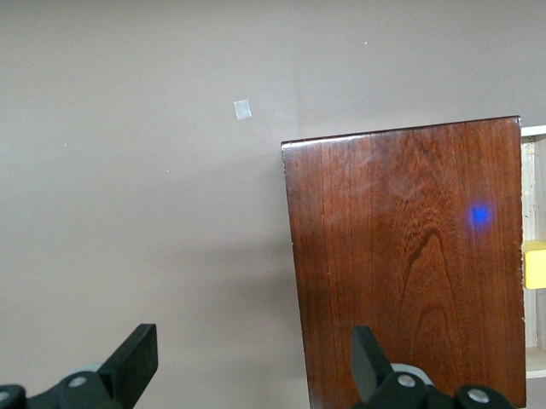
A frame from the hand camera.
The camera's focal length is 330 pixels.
From the fingertips, the distance to the yellow block near (533, 249) comes to 16.6 inches.
